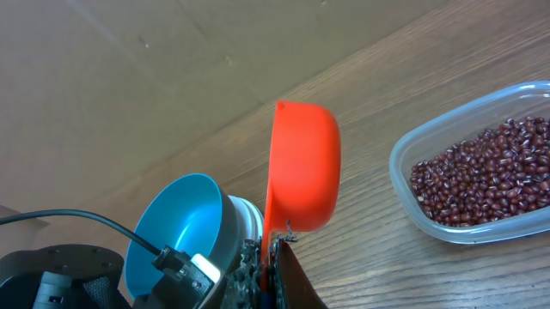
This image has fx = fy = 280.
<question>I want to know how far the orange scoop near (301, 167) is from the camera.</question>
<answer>around 97mm</answer>
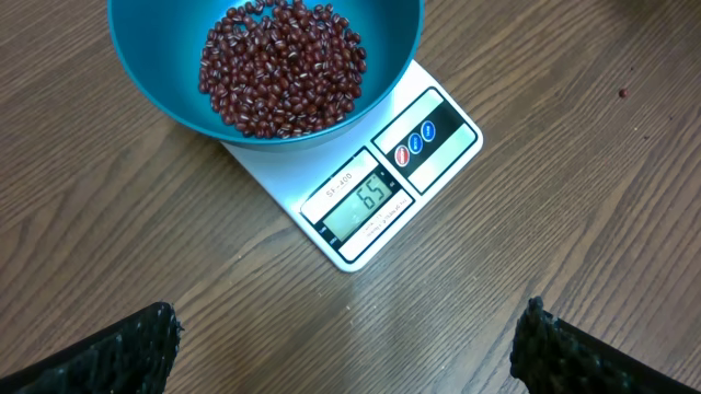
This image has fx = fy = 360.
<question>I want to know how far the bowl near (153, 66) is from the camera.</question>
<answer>around 201mm</answer>
